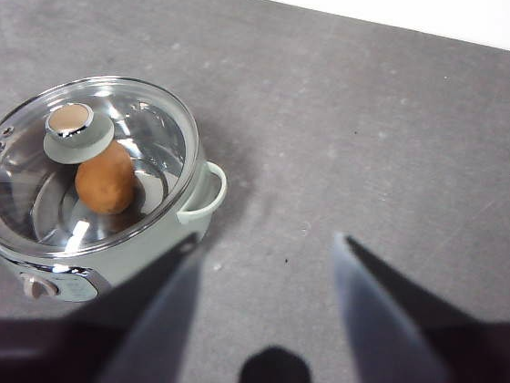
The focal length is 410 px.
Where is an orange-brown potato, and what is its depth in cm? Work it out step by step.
Pixel: (105, 178)
Edges: (82, 201), (132, 165)
Apparent span = sqrt((132 - 82)^2 + (201 - 165)^2) = 62 px
Actual span: about 6.8 cm
Depth = focal length * actual span / apparent span = 410 * 6.8 / 62 = 45.0 cm
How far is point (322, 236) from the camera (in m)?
0.53
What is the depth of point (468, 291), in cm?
48.5
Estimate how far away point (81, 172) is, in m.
0.47
